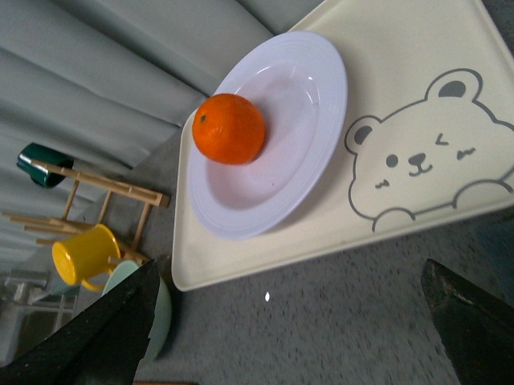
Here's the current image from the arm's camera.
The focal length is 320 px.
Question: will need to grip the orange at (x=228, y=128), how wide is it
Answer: About 0.078 m, judging by the image.

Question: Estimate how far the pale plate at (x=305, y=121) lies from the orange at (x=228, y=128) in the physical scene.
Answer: That's roughly 0.077 m.

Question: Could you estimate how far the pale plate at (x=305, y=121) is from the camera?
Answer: Roughly 0.320 m from the viewpoint.

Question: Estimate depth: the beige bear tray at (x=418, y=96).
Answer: 0.239 m or so.

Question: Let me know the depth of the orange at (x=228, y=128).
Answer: I'd estimate 0.315 m.

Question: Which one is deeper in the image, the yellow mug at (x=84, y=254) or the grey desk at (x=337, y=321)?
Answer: The yellow mug is further away.

